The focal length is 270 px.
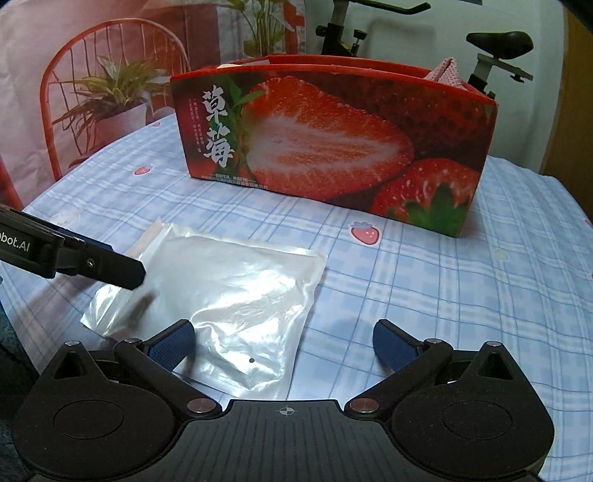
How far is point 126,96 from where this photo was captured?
502mm

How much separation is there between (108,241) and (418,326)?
27.5cm

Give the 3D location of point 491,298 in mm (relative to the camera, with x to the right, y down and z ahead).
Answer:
(153, 29, 161)

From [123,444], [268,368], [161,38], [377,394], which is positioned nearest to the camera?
[123,444]

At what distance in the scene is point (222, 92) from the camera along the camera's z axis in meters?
0.217

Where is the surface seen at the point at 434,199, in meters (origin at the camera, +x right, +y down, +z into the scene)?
(0.125, -0.049, 0.202)

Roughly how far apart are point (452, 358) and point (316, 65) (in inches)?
8.06

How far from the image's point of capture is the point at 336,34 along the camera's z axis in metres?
0.801

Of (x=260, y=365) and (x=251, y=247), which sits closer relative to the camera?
(x=260, y=365)

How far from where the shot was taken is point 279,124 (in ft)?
0.717

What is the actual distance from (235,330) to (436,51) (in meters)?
1.304

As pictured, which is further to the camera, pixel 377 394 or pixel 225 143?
pixel 225 143

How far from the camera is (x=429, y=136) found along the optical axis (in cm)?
17.0

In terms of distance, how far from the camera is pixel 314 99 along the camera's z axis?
0.191m

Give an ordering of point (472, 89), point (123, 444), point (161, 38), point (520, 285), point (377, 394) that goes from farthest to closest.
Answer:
1. point (161, 38)
2. point (472, 89)
3. point (520, 285)
4. point (377, 394)
5. point (123, 444)

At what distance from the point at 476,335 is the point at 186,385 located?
16.8 centimetres

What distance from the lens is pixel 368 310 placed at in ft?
0.546

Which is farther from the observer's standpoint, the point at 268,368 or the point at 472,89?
the point at 472,89

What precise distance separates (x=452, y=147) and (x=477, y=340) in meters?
0.137

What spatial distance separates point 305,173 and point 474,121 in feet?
0.504

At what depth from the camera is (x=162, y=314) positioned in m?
0.163

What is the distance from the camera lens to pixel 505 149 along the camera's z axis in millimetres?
836

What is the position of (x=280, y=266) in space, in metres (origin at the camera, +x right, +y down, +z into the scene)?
(-0.003, 0.005, 0.179)
